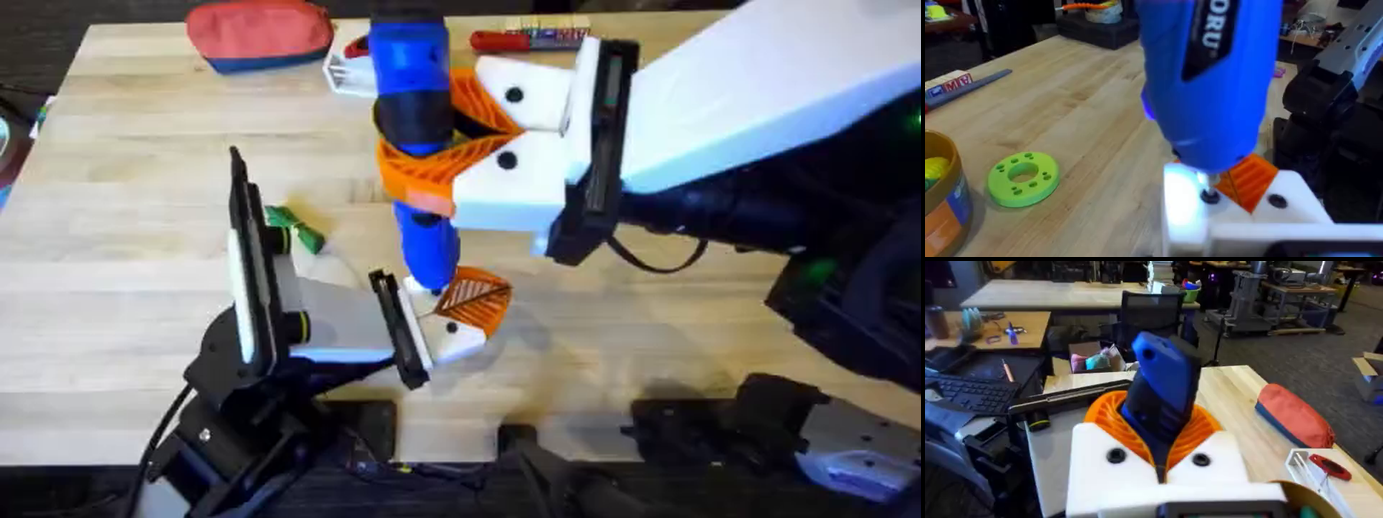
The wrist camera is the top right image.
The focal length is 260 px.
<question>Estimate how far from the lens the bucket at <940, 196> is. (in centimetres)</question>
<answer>Roughly 23.0 centimetres from the viewpoint.</answer>
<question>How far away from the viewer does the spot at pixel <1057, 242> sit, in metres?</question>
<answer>It's 0.294 metres away.</answer>
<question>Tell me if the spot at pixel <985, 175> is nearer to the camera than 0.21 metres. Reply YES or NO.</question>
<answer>NO</answer>
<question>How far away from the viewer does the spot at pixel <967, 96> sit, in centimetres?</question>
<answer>About 52.4 centimetres.</answer>
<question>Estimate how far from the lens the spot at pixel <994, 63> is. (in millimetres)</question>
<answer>Somewhere near 657 millimetres.</answer>
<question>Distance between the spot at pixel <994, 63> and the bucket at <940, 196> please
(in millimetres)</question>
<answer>Roughly 528 millimetres in a straight line.</answer>
